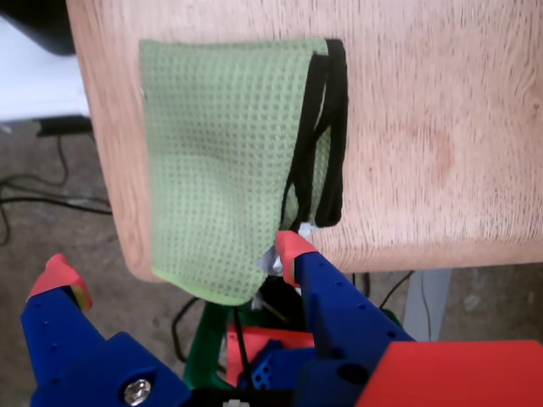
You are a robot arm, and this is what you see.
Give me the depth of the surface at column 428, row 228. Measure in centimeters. roughly 24.6 cm
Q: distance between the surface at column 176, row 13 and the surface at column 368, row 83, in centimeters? roughly 7.9 cm
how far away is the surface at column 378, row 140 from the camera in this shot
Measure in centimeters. roughly 22.9 cm
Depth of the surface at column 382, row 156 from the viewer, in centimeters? roughly 23.2 cm
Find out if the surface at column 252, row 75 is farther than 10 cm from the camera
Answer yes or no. yes
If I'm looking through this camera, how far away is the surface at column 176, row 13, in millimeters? roughly 207 mm
